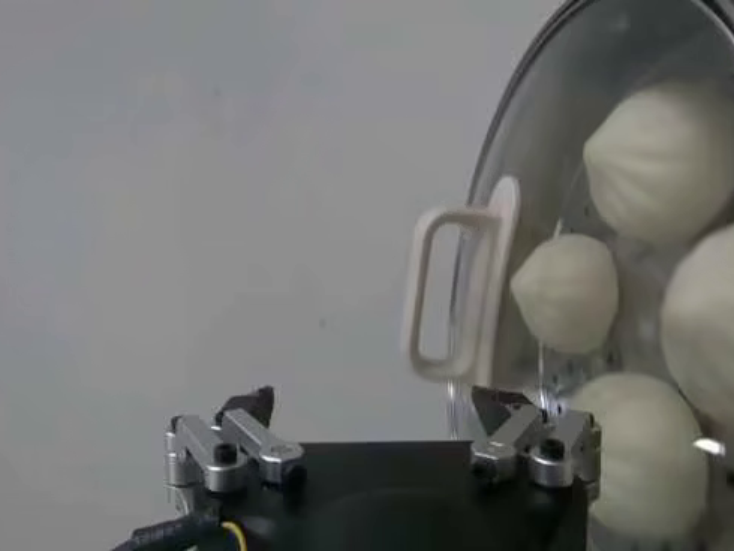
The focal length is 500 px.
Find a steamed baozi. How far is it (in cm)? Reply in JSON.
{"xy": [664, 148], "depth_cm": 22.1}
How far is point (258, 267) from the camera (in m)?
0.544
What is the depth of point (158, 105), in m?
0.512
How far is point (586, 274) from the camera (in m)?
0.299
